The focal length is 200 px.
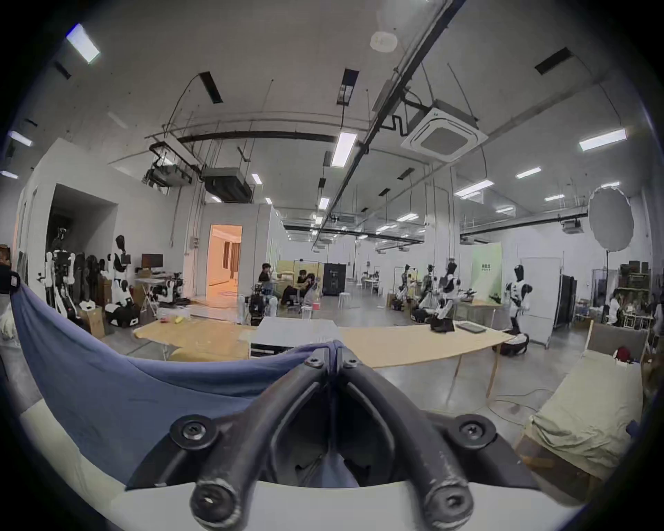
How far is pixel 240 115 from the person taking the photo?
3.258m

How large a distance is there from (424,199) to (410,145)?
4710 mm

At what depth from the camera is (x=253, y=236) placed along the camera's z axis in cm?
575.1

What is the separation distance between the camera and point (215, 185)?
170.99 inches

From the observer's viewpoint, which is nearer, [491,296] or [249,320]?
[249,320]

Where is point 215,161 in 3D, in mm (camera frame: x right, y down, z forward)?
(-3783, -3399, 5097)

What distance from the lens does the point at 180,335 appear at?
1109 millimetres

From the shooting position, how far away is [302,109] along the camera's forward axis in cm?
340.5

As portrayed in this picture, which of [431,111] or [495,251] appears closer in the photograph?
[431,111]

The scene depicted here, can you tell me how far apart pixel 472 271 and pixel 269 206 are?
620.2 cm

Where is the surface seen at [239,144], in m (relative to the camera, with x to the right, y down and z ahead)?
(-3.103, -4.061, 5.303)

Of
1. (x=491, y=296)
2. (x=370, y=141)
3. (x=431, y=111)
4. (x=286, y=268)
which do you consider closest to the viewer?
(x=431, y=111)

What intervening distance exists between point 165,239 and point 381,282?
763.5 centimetres

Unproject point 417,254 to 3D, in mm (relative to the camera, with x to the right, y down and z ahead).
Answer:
(3223, -430, 6981)

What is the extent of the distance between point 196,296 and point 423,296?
6695 mm

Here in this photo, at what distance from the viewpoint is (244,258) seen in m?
5.691

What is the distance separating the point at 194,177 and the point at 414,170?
755.8cm

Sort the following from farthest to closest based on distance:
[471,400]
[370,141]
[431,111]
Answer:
[370,141], [431,111], [471,400]

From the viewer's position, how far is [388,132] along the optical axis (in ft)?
14.867

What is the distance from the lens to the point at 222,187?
4.458 meters

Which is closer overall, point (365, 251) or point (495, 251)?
point (495, 251)

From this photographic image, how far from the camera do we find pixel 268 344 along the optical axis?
3.410 feet

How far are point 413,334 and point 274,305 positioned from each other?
5.711 ft
